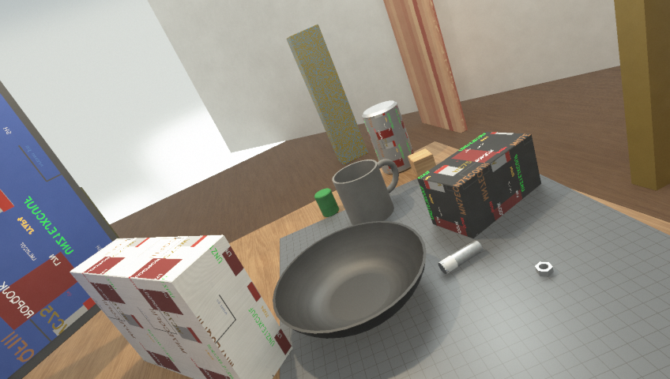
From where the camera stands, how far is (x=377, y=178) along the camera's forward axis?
53.9cm

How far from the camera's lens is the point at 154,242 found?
0.40m

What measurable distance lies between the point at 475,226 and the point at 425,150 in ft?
0.76

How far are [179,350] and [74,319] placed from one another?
0.615 feet

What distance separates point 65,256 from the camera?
0.47m

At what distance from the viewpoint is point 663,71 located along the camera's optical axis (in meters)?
1.30

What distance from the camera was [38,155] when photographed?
45.9 cm

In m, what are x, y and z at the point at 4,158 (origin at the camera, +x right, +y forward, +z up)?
(-0.383, 0.431, 0.036)

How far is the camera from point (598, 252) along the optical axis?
1.146 ft

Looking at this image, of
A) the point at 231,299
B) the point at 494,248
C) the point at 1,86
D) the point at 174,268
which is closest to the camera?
the point at 174,268

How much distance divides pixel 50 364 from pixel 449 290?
607 millimetres

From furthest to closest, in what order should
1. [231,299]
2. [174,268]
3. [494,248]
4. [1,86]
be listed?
[1,86], [494,248], [231,299], [174,268]

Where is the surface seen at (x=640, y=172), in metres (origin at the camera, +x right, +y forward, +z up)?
(1.229, 1.498, 0.068)

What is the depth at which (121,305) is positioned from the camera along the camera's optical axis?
1.303 feet

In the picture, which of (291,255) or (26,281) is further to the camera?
(291,255)

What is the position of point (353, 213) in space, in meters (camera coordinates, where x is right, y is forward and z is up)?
(0.028, 0.555, -0.036)

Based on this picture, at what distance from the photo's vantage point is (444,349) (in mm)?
323

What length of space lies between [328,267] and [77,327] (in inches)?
12.74

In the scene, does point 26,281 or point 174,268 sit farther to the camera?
point 26,281

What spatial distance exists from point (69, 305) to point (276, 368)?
0.947 ft

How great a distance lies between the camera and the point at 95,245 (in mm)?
499

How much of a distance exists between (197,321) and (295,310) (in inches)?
4.95
